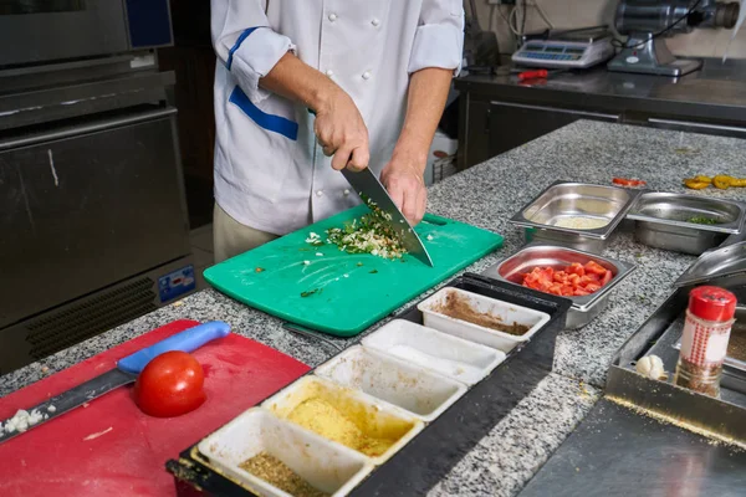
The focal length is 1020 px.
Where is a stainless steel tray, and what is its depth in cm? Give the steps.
Location: (558, 261)
Opposite edges: (490, 266), (613, 288)
Size in pixels = sqrt((613 - 490)^2 + (288 - 266)^2) = 125 px
Physical size ≈ 17.7 cm
Depth = focal length * physical size / size in pixels = 1020 * 17.7 / 125 = 144.4 cm
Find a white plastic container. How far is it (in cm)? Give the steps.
Location: (352, 409)
Opposite edges: (280, 390), (418, 433)
Size in pixels = sqrt((418 - 280)^2 + (433 - 390)^2) = 145 px
Physical size ≈ 15.3 cm
Depth = focal length * physical size / size in pixels = 1020 * 15.3 / 145 = 107.6 cm
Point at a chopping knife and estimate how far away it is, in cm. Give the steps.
Location: (388, 208)
Opposite edges: (348, 169), (432, 266)
Size in pixels = sqrt((432 - 348)^2 + (266 - 169)^2) = 128 px
Physical size ≈ 19.0 cm
Depth = focal length * physical size / size in pixels = 1020 * 19.0 / 128 = 151.4 cm
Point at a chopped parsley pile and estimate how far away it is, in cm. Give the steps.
Location: (364, 236)
Opposite edges: (308, 236), (398, 236)
Size in pixels = 398 - 308 = 90 px
Physical size ≈ 13.6 cm
Depth = focal length * physical size / size in pixels = 1020 * 13.6 / 90 = 154.1 cm
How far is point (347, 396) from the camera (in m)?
1.091
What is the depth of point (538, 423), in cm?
116.5
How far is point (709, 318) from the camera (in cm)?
113.7
